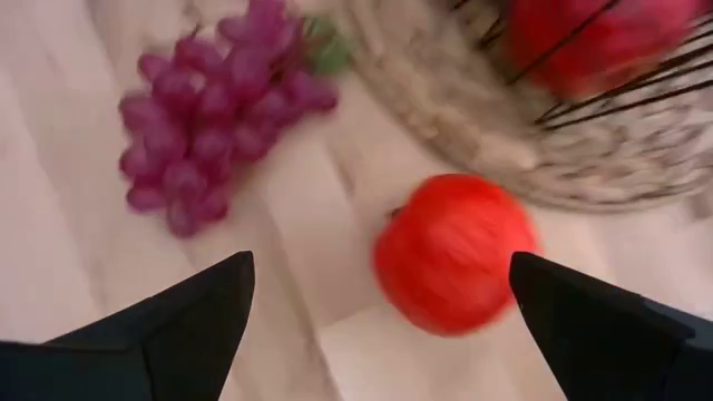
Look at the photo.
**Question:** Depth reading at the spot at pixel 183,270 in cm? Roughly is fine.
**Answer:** 18

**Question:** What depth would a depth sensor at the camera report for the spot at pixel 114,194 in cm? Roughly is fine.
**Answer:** 18

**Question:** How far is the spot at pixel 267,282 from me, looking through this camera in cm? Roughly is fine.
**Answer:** 19

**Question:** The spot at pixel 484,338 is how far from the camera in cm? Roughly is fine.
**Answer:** 21

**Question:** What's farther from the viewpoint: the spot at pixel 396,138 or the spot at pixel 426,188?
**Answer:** spot at pixel 396,138

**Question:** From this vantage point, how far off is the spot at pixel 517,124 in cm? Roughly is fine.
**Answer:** 21

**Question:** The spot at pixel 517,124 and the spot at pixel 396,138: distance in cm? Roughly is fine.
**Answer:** 7

